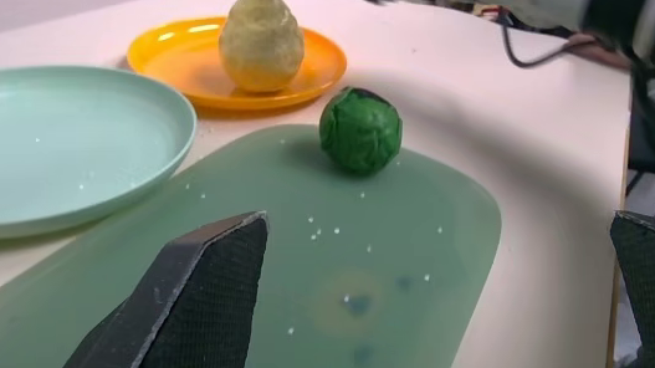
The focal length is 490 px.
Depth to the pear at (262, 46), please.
The distance between the lens and the pear at (262, 46) is 39.2 cm.
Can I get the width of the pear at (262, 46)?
Edge to edge, the pear at (262, 46) spans 6.8 cm.
